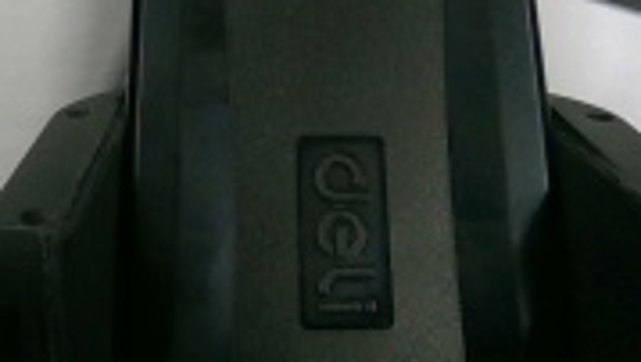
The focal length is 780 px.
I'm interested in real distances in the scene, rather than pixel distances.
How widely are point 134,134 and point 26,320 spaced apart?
0.024m

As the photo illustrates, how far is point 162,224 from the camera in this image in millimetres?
80

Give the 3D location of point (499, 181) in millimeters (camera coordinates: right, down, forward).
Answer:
(19, 0, 83)

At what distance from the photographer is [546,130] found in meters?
0.085

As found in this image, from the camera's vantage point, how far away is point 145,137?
0.082 m

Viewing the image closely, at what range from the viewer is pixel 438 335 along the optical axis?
0.264 feet

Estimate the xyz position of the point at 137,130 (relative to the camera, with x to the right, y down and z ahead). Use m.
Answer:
(-0.020, -0.005, 0.082)

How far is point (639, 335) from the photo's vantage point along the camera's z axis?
72 mm

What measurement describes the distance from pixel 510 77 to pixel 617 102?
0.048 meters

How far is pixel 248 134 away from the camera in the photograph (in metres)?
0.082

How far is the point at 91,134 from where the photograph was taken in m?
0.082

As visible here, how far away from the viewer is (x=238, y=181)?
3.19 inches

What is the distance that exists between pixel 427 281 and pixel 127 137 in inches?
1.38

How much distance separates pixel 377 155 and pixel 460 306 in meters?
0.017

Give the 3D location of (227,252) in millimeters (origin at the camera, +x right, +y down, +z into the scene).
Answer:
(-10, 7, 80)

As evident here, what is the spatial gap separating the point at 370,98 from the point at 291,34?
0.036 feet

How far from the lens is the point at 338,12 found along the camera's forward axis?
0.085 meters
